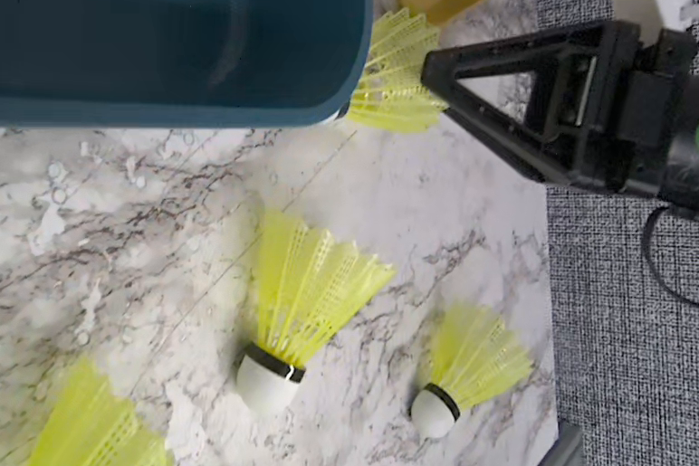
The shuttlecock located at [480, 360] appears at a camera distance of 36.9 cm.
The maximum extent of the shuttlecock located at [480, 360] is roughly 6.5 cm.
